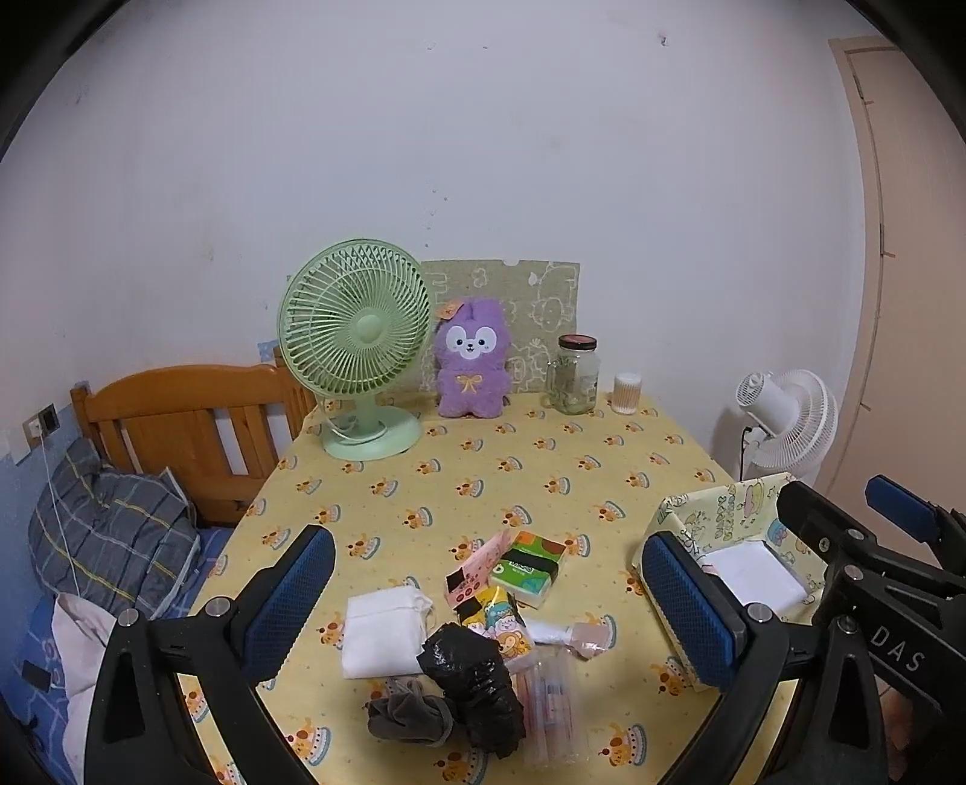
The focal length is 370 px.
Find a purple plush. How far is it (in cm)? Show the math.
Pixel: (471, 369)
Endpoints: (472, 300), (474, 417)
Span in pixels = sqrt((474 - 472)**2 + (417 - 300)**2) = 117 px
Real span ~ 22.1 cm
Distance from the camera = focal length * real span / span in pixels = 370 * 22.1 / 117 = 69.9 cm
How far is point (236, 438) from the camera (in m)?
0.75
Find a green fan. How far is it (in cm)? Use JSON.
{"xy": [357, 339], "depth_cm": 43.0}
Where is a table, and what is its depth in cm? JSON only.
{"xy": [544, 459], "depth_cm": 55.2}
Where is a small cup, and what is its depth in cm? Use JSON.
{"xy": [625, 393], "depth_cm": 68.3}
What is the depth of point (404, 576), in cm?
34.8
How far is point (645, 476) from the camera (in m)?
0.50
